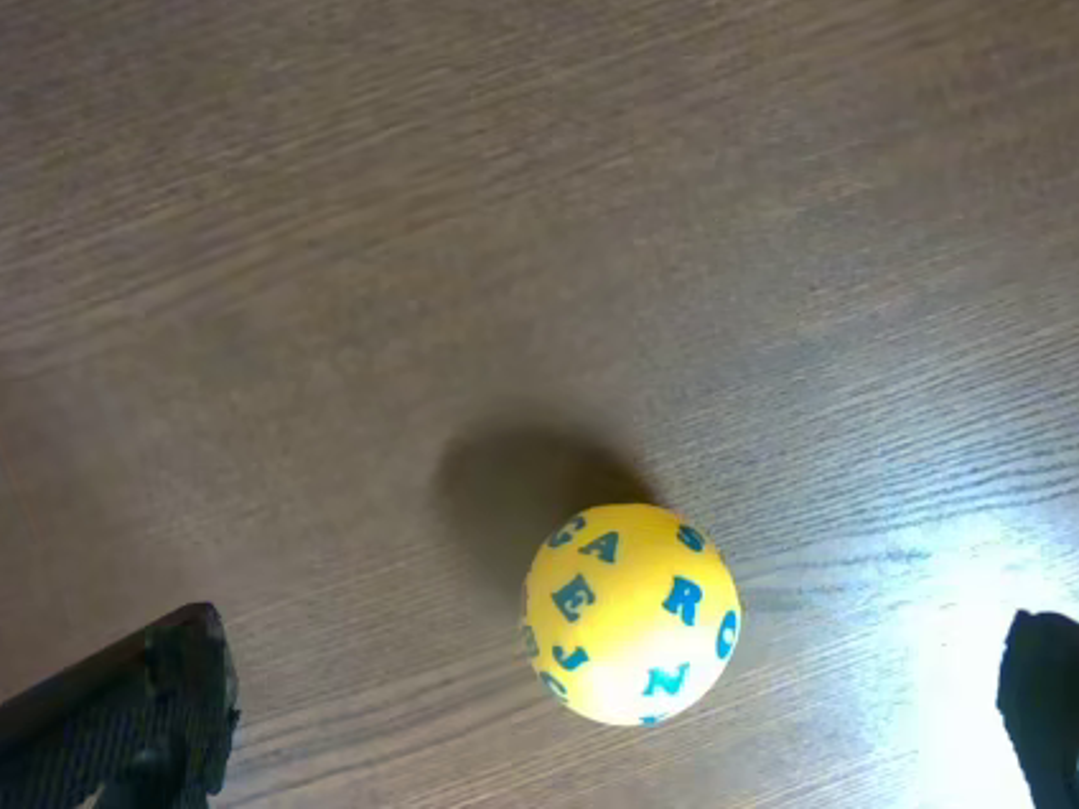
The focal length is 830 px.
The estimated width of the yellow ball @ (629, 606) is 64mm.
